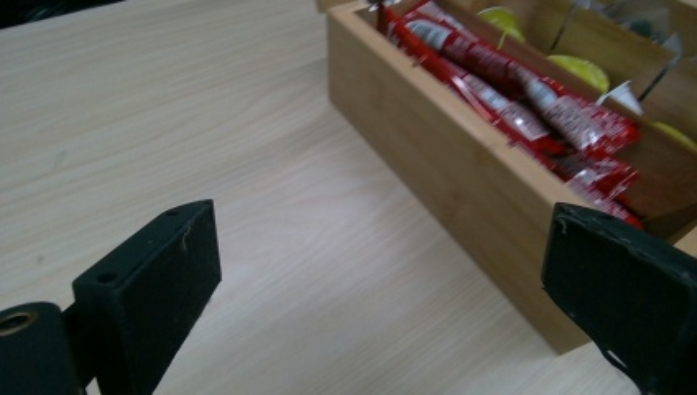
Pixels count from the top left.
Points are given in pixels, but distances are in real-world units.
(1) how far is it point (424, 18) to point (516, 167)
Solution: 5.2 inches
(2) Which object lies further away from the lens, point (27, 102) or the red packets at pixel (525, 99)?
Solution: Point (27, 102)
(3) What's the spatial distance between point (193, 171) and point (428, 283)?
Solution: 6.7 inches
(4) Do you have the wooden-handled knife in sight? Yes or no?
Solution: No
